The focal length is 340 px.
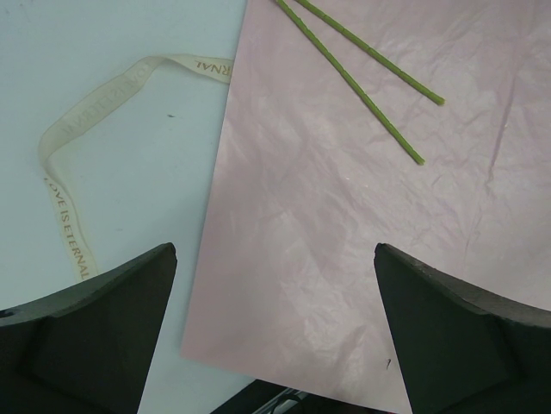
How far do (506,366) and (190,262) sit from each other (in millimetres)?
319

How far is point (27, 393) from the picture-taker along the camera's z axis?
65mm

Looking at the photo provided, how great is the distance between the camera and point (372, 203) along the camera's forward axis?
1.104ft

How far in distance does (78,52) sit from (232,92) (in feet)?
0.515

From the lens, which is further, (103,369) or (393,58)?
(393,58)

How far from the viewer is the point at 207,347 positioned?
1.175ft

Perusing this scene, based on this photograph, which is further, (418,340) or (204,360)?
(204,360)

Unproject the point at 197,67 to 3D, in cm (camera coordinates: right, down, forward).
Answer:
(-7.8, -14.0, 32.7)

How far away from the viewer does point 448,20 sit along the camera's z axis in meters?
0.313

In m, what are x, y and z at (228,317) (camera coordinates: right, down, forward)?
(-0.051, 0.110, 0.354)

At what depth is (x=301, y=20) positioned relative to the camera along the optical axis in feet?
1.043

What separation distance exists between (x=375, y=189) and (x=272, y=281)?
14.0 centimetres

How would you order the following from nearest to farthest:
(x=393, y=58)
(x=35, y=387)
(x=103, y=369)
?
(x=35, y=387) → (x=103, y=369) → (x=393, y=58)

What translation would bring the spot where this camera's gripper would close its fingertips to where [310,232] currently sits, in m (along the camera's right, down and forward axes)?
(0.035, 0.003, 0.192)

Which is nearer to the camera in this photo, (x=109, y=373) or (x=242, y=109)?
(x=109, y=373)

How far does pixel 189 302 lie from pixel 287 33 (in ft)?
0.937

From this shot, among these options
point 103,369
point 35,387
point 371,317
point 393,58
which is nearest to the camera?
point 35,387

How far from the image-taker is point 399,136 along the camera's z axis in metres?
0.325

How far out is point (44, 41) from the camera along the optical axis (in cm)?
32.8

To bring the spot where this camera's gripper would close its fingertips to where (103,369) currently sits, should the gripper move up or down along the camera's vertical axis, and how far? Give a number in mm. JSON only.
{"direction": "down", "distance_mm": 25}

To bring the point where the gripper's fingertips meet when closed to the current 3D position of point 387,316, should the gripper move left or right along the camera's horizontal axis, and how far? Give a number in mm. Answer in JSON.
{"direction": "right", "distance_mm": 45}

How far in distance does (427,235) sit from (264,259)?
16.5cm

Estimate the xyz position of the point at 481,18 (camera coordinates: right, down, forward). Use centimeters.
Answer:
(19.0, -18.0, 31.1)

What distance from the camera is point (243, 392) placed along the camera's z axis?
36.8 cm

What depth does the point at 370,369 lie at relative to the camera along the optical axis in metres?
0.356

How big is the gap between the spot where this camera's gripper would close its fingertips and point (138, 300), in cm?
6.0

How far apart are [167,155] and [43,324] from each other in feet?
0.956
